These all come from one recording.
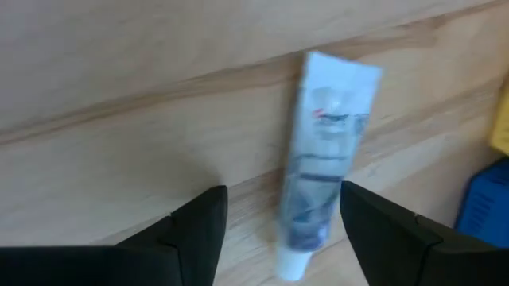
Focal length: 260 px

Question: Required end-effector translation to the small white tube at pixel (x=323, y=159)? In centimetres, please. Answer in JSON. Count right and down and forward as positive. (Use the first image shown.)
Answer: {"right_cm": 1.5, "down_cm": -1.7, "forward_cm": -0.7}

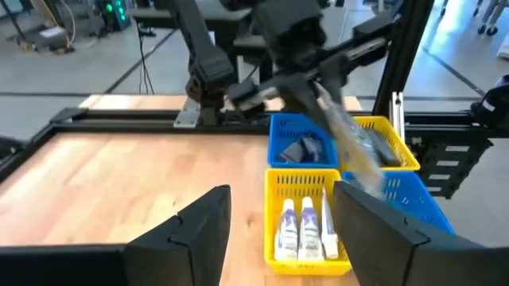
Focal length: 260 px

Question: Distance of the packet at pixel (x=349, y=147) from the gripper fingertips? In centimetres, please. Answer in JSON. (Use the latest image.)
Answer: {"estimate_cm": 15.4}

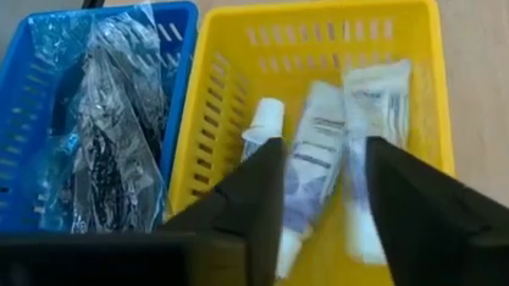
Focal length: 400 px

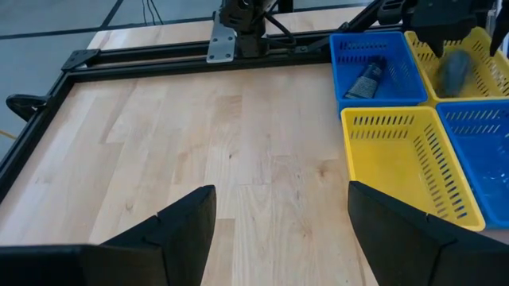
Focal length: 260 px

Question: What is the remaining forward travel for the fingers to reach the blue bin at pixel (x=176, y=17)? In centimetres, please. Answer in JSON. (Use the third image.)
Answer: {"estimate_cm": 11.1}

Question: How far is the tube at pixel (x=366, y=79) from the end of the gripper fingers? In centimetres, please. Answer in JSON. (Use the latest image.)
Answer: {"estimate_cm": 35.7}

